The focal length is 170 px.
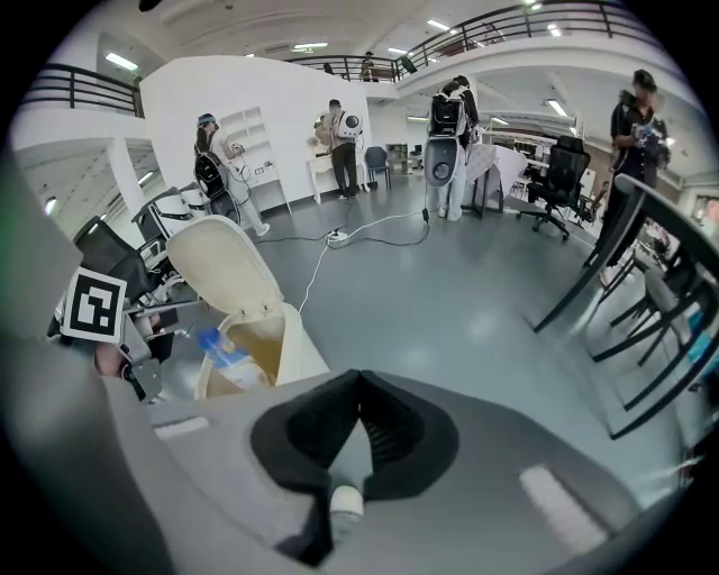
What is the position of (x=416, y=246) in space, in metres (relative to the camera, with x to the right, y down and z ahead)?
(0.435, -0.306, 1.261)

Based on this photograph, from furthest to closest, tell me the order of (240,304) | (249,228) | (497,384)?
(249,228) → (497,384) → (240,304)

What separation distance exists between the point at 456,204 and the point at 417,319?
1450 millimetres

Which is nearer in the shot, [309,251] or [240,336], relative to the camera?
[240,336]

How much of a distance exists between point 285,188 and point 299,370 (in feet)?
11.17

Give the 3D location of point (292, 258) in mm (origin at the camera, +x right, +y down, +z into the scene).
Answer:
(-580, -232, 1388)

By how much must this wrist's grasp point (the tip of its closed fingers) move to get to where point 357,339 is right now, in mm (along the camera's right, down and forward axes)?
(-4, 190, 636)

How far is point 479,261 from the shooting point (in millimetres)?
1038

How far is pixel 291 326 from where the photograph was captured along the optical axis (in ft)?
1.09

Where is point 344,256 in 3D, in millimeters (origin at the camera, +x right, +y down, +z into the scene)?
(-122, -225, 1286)

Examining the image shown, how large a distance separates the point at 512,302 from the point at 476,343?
14.94 inches

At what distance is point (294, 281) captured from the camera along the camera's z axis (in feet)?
3.73

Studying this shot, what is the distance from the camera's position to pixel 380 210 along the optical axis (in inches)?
80.00

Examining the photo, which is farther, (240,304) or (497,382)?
(497,382)

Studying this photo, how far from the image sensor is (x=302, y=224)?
2051mm

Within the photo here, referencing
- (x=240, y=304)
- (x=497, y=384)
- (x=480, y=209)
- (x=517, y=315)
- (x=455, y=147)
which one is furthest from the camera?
(x=480, y=209)

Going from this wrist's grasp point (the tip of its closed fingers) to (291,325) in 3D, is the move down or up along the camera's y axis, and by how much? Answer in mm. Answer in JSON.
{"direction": "down", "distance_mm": 29}

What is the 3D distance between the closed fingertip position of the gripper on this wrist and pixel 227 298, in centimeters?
37.0

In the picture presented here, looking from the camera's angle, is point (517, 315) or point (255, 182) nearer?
point (517, 315)

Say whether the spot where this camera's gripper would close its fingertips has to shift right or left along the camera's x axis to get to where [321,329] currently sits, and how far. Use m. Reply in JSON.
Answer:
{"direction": "left", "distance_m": 0.181}

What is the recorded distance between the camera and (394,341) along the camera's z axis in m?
0.71

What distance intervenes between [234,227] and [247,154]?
3.30 m

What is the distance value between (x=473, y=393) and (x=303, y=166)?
3.67m

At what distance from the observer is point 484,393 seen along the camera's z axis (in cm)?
47.6

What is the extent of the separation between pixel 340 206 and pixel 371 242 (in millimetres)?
1384

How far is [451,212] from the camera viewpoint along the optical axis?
5.213 ft

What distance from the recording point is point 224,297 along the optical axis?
323mm
